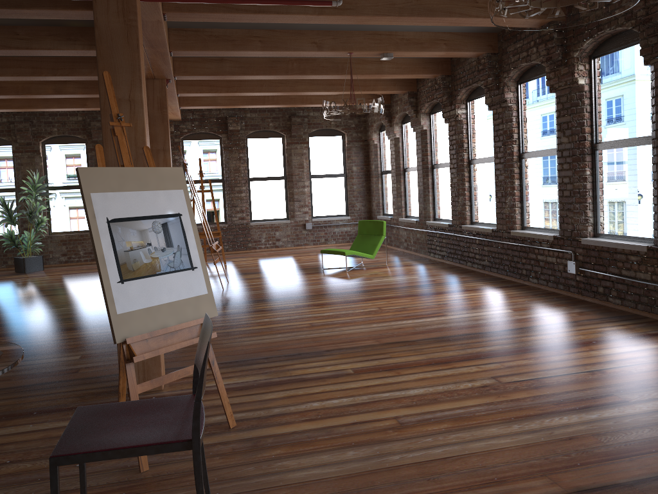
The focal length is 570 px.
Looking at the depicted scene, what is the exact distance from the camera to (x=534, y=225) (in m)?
7.55

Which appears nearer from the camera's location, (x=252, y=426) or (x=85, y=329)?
(x=252, y=426)

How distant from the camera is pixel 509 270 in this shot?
25.9ft

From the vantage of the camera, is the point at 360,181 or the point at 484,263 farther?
the point at 360,181

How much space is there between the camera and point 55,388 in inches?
168

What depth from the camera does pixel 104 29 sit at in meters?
3.90

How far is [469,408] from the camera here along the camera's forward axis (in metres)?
3.48

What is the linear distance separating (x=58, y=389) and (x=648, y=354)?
4448 mm

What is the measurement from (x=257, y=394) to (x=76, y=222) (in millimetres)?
10213

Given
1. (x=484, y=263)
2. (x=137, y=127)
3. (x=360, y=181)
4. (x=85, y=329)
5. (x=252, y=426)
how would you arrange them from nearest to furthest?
(x=252, y=426) → (x=137, y=127) → (x=85, y=329) → (x=484, y=263) → (x=360, y=181)

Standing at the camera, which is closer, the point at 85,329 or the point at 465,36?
the point at 85,329

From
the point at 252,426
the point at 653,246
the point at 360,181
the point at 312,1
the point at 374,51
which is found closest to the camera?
the point at 252,426

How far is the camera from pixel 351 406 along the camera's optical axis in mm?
3605

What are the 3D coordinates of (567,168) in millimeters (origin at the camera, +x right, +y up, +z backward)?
(2744, 597, -6561)

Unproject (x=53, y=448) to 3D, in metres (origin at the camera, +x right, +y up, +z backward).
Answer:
(-1.56, -1.29, -3.22)

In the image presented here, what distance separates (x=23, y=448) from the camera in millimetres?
3240

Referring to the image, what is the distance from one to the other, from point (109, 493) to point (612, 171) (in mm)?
5608

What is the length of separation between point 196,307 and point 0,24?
4935 millimetres

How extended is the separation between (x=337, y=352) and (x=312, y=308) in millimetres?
1871

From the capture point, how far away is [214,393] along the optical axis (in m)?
3.97

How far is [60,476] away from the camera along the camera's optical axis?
288cm

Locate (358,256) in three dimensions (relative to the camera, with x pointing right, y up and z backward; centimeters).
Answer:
(51, -62, -972)

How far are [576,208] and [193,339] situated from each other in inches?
193
